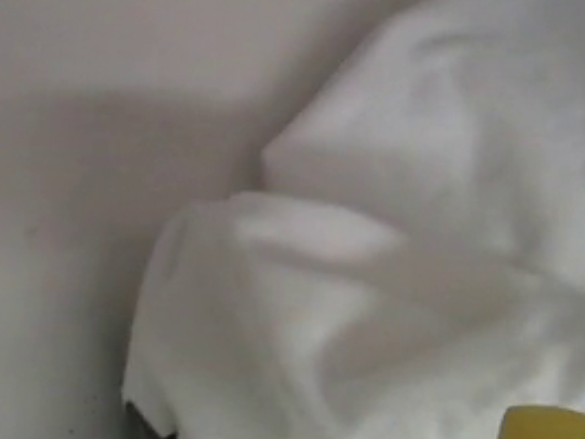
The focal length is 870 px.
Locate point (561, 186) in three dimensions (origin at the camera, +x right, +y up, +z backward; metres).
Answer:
(0.071, 0.009, -0.241)

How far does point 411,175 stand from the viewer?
0.755 feet

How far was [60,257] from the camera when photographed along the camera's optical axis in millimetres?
206

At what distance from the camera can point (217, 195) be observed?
232mm

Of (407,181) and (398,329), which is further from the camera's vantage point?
(407,181)

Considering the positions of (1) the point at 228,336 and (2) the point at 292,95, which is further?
(2) the point at 292,95

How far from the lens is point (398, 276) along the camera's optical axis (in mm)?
178

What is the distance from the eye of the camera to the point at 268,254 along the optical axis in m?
0.169

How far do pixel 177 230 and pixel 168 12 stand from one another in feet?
0.237

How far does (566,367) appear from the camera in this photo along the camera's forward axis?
0.164m

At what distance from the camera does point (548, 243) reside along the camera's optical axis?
23.4 centimetres

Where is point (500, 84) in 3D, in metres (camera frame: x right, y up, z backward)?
(0.058, 0.038, -0.250)

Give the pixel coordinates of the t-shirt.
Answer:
(544, 263)

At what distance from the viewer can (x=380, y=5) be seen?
0.896ft

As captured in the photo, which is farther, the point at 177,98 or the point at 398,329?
the point at 177,98

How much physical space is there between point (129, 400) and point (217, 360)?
29mm

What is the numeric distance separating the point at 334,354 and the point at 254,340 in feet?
0.047

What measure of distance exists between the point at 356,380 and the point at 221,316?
0.028m
